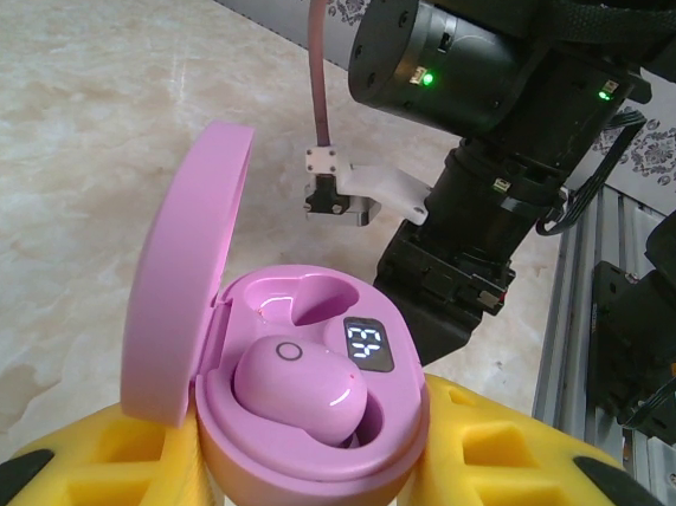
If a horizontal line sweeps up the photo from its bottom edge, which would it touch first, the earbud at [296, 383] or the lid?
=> The earbud
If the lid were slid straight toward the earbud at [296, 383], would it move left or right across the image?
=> Right
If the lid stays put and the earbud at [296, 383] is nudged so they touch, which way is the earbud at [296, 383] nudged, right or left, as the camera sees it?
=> Left
